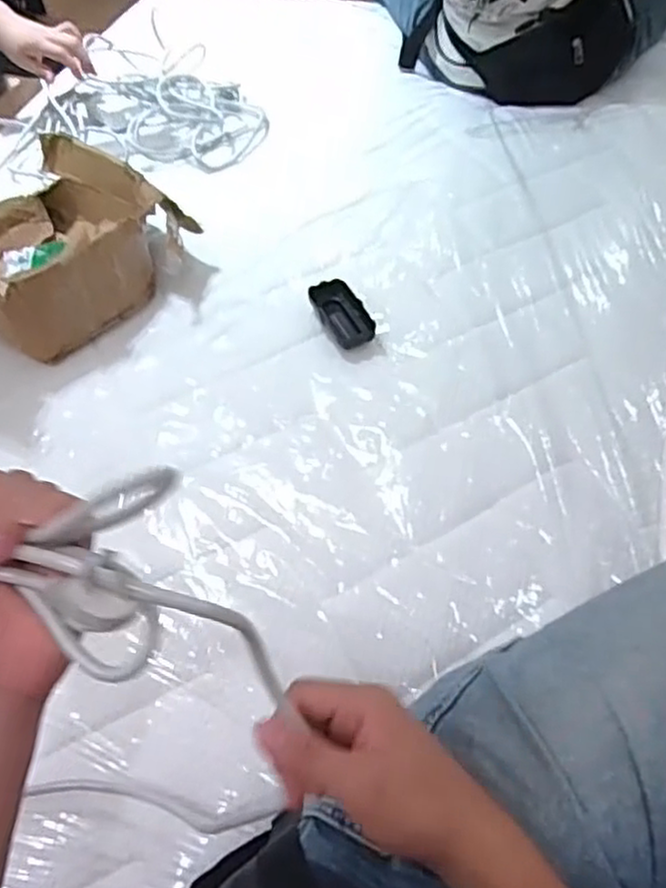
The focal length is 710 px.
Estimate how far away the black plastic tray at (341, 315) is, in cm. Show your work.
Edges: (321, 282), (362, 346)
True size ≈ 9.4 cm
Apparent size = √((362 - 321)² + (346 - 282)²) = 76 px
Depth = focal length × true size / apparent size = 710 × 9.4 / 76 = 87.8 cm
